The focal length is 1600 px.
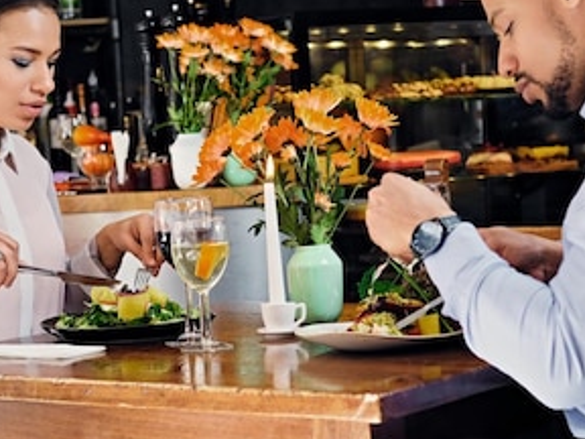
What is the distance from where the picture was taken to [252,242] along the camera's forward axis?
4.68 meters

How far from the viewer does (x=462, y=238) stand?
200cm

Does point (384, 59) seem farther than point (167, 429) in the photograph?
Yes

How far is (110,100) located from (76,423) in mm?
4770

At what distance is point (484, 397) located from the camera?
2.21 m

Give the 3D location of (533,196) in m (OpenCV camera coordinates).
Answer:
(0.93, -0.09, 6.22)

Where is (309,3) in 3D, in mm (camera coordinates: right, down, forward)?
(78, -976, 7273)

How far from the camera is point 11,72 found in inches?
114

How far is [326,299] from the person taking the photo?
2.55 metres

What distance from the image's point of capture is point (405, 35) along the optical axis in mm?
6191

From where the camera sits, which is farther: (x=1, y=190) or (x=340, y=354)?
(x=1, y=190)

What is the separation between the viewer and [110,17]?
21.4 feet

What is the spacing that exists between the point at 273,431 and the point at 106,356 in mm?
423

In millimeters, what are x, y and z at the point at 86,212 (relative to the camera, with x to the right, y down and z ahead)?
(-608, -21, 4713)

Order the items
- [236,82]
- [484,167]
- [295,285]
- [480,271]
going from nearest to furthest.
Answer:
[480,271]
[295,285]
[236,82]
[484,167]

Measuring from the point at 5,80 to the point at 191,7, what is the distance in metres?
3.69

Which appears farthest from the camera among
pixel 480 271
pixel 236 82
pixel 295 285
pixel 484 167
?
pixel 484 167

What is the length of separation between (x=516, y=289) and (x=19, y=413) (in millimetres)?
752

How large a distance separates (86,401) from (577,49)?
2.72 ft

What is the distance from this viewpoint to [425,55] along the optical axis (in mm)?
6276

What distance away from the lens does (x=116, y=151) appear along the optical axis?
4.72 m

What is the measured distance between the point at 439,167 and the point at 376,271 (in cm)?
19

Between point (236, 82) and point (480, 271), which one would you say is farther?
point (236, 82)
